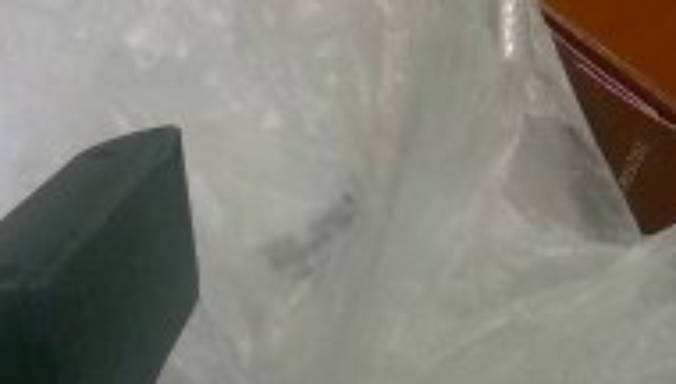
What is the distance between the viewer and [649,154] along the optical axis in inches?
5.23

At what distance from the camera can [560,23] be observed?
0.142 m

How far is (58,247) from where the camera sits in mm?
77

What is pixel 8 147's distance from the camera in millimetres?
193

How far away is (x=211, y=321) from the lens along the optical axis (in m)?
0.147

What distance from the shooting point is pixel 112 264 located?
0.277 feet

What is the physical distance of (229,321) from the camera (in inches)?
5.80
